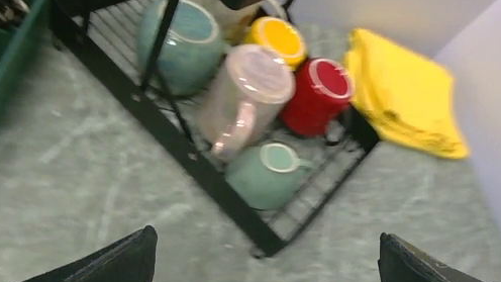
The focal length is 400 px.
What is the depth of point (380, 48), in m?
0.817
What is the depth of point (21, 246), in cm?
39.0
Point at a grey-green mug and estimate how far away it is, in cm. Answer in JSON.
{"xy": [267, 175], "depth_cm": 47.3}
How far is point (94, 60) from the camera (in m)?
0.463
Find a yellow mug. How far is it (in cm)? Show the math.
Location: (274, 33)
Edges: (252, 24), (305, 54)
Apparent span = sqrt((305 - 252)**2 + (54 - 24)**2) = 61 px
Physical span ~ 8.4 cm
Depth = focal length * physical span / apparent span = 400 * 8.4 / 61 = 55.1 cm
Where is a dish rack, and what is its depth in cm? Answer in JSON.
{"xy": [112, 18], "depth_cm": 55.4}
